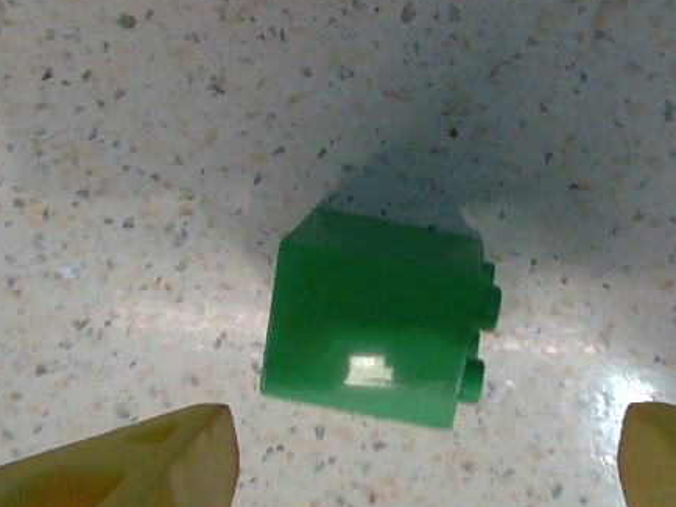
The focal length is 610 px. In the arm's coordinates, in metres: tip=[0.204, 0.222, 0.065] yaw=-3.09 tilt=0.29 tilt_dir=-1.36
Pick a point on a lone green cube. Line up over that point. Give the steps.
Lone green cube: at (377, 320)
Going straight down, the gripper lands at: (431, 374)
Offset right in the image ≈ -0.009 m
Offset up in the image ≈ 0.011 m
Image right, in the arm's axes = (cos(yaw), sin(yaw)) = (cos(-3.09), sin(-3.09)) = (-0.999, -0.052)
Image up, in the arm's axes = (-sin(yaw), cos(yaw)) = (0.052, -0.999)
Move = offset right × image right + offset up × image up = -0.009 × (-0.999, -0.052) + 0.011 × (0.052, -0.999) = (0.010, -0.011) m
Goal = tip + move = (0.204, 0.222) + (0.010, -0.011) = (0.214, 0.211) m
Distance to move = √(0.010² + (-0.011)²) = 0.015 m
Lined up before the move (within 0.02 m)? 0.015 < 0.02, so yes
